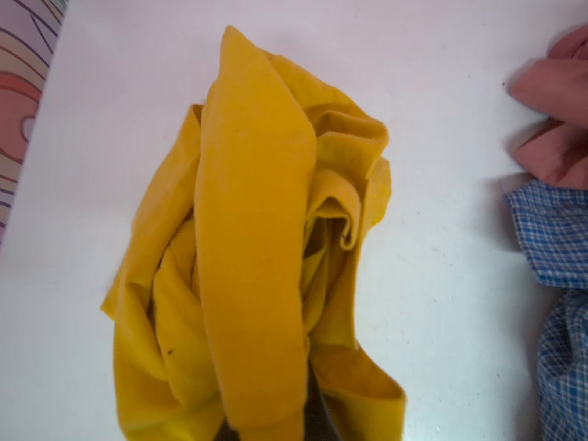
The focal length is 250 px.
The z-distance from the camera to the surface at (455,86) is 26 centimetres.
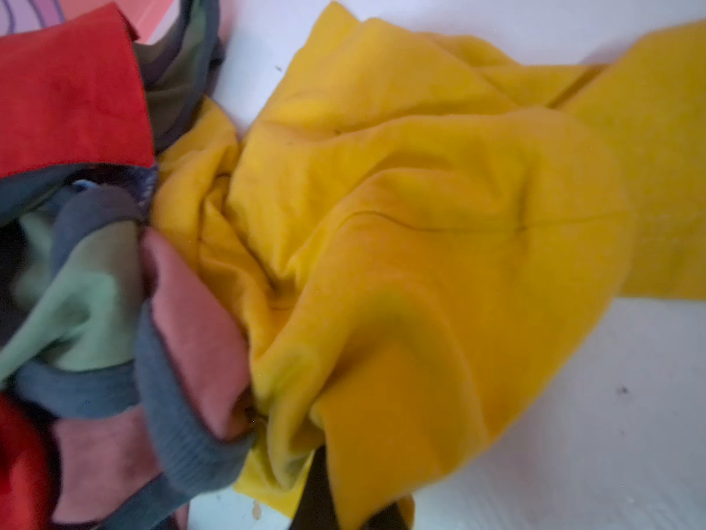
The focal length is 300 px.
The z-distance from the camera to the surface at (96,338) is 9 centimetres.
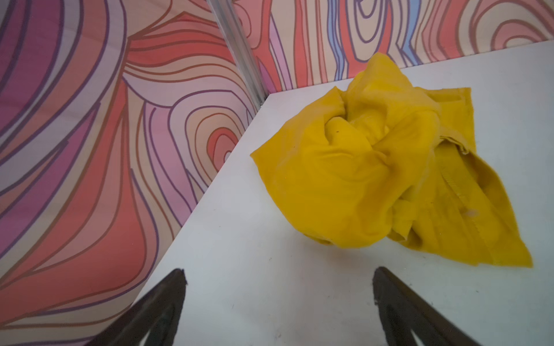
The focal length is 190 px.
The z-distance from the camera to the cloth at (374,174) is 14 centimetres.
